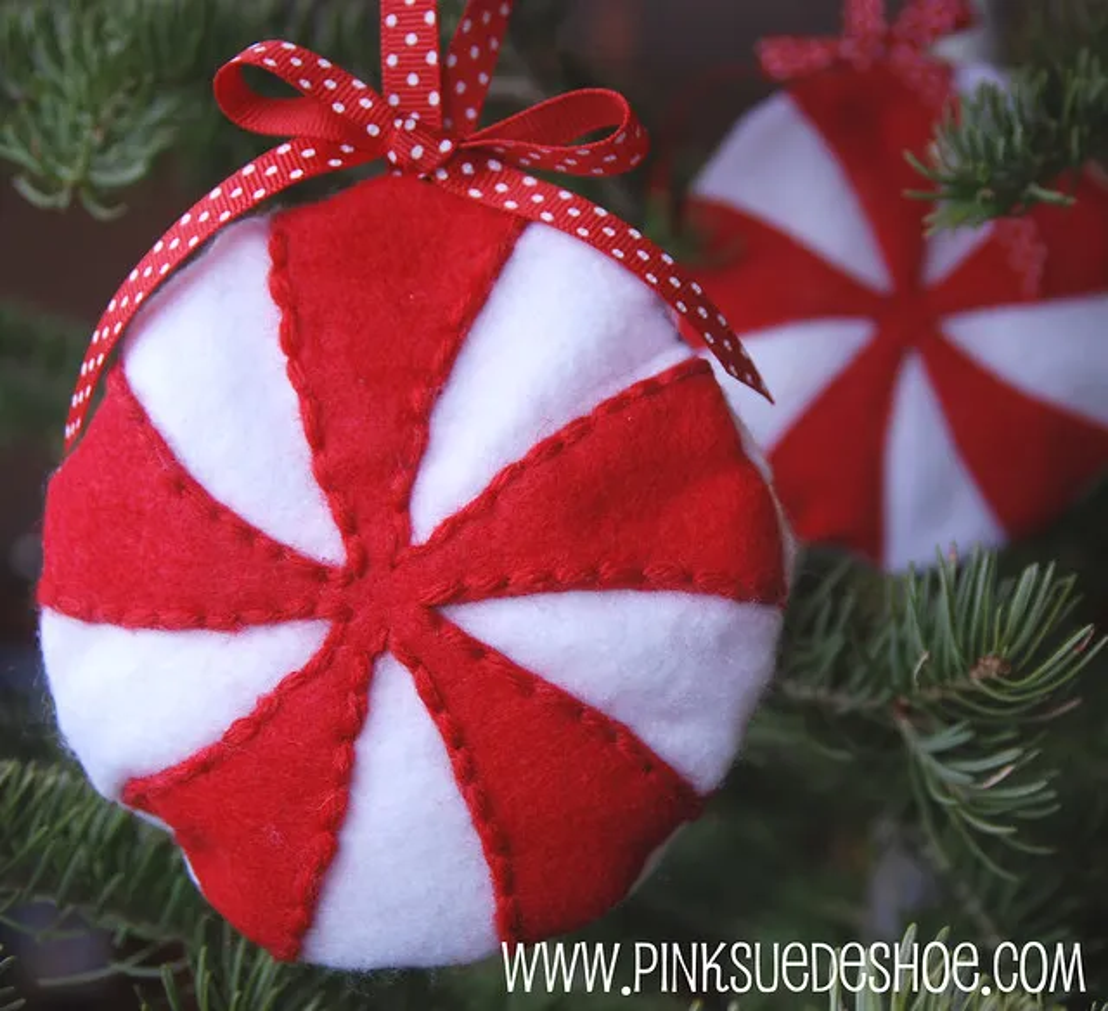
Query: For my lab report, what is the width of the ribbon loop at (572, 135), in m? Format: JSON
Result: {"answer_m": 0.010}
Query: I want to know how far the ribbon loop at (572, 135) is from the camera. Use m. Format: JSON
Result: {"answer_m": 0.250}
